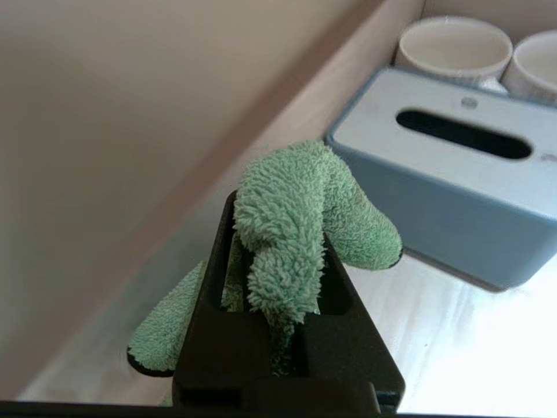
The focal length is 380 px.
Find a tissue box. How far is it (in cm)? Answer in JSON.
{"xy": [463, 168], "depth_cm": 24.7}
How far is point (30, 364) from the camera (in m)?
0.139
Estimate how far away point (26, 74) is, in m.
0.102
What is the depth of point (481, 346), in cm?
26.3
